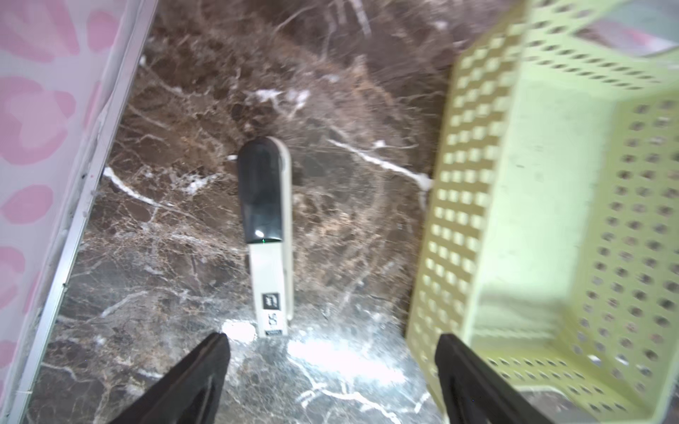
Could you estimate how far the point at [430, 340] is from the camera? 8.0 inches
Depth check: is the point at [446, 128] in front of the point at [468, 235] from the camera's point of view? Nope
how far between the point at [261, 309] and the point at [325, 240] 3.0 inches
